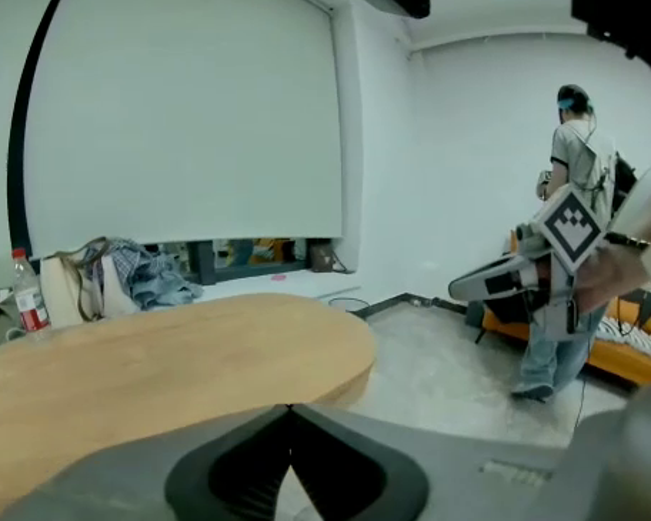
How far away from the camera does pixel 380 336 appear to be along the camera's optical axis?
1371 mm

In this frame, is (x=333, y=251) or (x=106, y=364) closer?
(x=106, y=364)

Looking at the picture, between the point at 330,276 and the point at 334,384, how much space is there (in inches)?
43.21

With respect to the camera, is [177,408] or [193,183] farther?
[193,183]

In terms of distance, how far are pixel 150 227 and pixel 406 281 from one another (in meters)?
2.048

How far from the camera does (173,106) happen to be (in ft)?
2.330

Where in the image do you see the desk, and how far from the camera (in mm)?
(149, 367), 247 mm

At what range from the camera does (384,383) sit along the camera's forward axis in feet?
2.979

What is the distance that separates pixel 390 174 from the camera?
1.626 metres

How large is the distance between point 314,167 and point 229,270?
794 millimetres

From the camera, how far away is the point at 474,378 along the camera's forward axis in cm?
93.1

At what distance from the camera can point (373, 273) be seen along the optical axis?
1613 mm

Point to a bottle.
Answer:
(27, 299)

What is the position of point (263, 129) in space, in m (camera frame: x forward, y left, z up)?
(1.029, 0.296, 0.698)

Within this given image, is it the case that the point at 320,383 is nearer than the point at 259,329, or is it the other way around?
the point at 320,383

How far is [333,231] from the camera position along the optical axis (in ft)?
4.718

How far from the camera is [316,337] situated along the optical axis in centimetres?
42.0

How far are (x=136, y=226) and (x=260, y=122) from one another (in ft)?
2.615

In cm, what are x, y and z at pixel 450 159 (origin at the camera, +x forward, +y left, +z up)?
(188.0, -117.0, 94.9)
